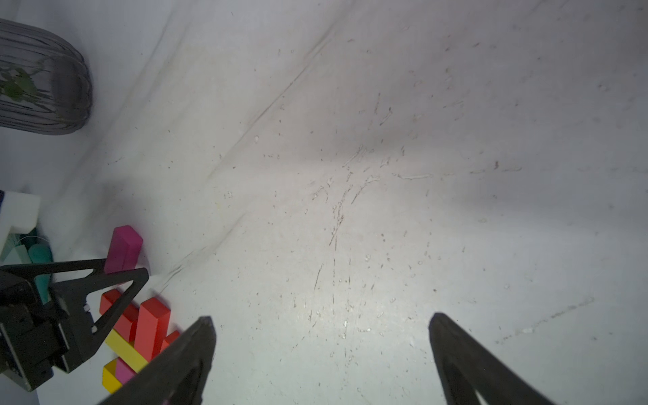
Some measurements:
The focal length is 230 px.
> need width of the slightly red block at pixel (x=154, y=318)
Something like 3.2 centimeters.
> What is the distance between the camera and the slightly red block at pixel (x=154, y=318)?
The camera is 24.3 centimeters from the slightly red block at pixel (x=154, y=318).
